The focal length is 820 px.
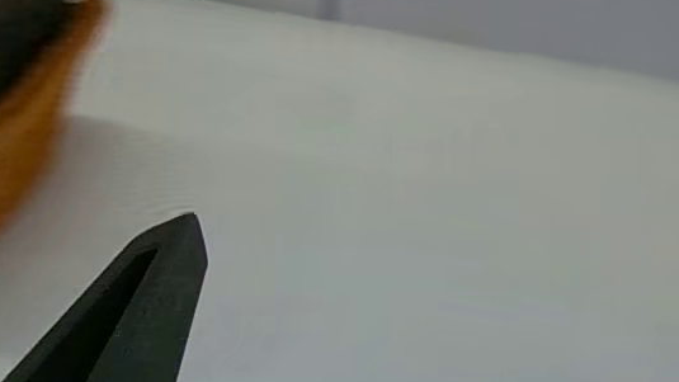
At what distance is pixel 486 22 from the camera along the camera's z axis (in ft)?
2.361

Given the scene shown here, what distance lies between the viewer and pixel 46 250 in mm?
440

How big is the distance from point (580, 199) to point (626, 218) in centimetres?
3.3

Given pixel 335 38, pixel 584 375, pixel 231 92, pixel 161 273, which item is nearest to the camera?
pixel 161 273

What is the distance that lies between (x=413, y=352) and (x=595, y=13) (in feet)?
1.400

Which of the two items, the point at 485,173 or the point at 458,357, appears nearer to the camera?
the point at 458,357

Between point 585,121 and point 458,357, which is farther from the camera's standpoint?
point 585,121

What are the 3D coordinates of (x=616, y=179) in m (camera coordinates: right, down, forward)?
(0.193, -0.008, 0.554)

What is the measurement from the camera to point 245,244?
0.457m

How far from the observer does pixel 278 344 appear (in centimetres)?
39.1

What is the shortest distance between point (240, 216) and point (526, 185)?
0.616 ft

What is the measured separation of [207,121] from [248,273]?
0.170m

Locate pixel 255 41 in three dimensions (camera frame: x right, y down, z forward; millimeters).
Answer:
(-65, -120, 695)

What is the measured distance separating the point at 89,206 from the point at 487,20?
0.394 meters

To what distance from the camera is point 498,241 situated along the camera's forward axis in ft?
1.565

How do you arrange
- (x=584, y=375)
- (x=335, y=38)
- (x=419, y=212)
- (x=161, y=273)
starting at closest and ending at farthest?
(x=161, y=273), (x=584, y=375), (x=419, y=212), (x=335, y=38)

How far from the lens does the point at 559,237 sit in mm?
487

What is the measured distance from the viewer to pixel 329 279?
1.429 ft

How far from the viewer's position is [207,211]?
483mm

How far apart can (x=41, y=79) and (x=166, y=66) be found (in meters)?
0.214

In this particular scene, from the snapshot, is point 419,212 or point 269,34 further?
point 269,34

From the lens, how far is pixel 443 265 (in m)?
0.454

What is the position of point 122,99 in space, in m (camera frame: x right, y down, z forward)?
(-0.145, -0.061, 0.588)
